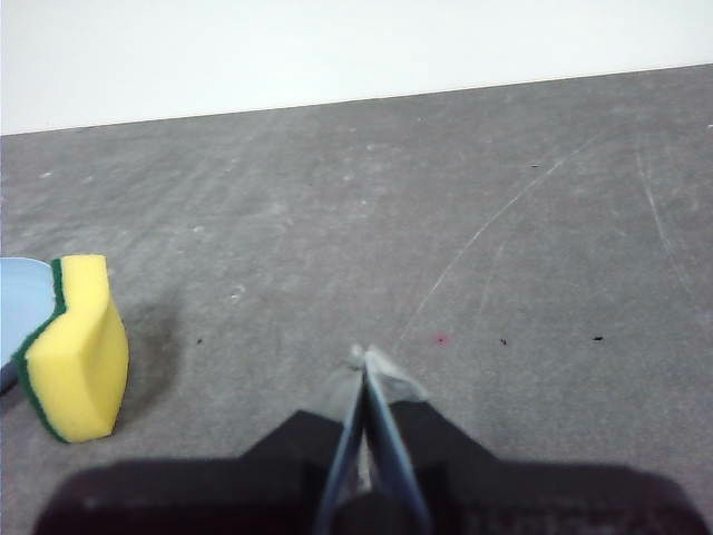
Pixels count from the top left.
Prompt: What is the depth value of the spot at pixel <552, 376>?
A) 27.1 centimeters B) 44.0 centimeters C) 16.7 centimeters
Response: A) 27.1 centimeters

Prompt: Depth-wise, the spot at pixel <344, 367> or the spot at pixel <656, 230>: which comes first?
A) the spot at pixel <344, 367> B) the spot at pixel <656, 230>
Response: A) the spot at pixel <344, 367>

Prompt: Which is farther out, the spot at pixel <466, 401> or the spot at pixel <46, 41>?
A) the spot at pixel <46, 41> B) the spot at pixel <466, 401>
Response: A) the spot at pixel <46, 41>

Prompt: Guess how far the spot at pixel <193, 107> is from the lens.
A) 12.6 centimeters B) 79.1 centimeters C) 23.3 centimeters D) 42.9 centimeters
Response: B) 79.1 centimeters

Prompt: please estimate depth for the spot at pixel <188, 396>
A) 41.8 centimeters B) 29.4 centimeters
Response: B) 29.4 centimeters

